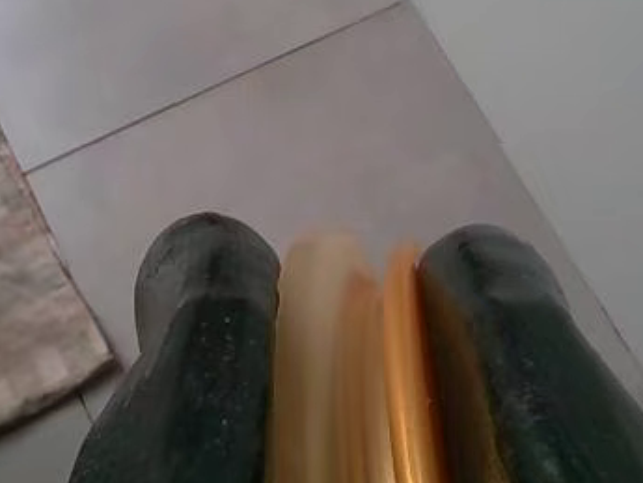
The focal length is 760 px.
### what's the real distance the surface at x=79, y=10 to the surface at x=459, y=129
Approx. 42.8 centimetres

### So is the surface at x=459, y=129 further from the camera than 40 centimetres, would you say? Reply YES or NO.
YES

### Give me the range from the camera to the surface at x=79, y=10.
Approx. 79.1 centimetres

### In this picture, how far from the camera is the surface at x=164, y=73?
Approx. 79.2 centimetres

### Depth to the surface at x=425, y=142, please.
Approx. 81.8 centimetres

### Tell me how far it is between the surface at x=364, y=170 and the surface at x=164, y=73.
Approx. 23.5 centimetres

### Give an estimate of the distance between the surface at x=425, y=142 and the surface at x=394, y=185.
Approx. 6.2 centimetres

